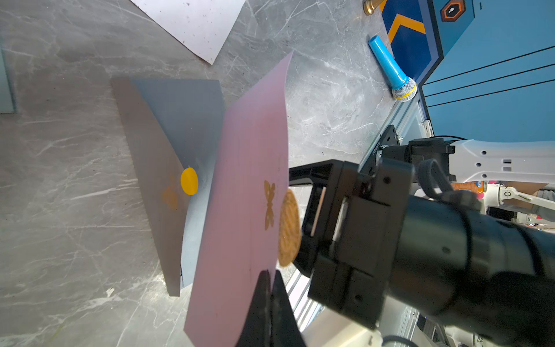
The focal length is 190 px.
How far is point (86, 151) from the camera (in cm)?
17.7
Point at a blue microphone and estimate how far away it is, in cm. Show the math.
Location: (403, 84)
Endpoints: (379, 37), (409, 99)
Apparent size = sqrt((409 - 379)**2 + (99 - 37)**2) = 69 px
True size ~ 16.1 cm
Distance = focal length * true size / apparent size = 190 * 16.1 / 69 = 44.3 cm
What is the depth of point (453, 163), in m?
0.340
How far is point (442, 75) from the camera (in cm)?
54.7
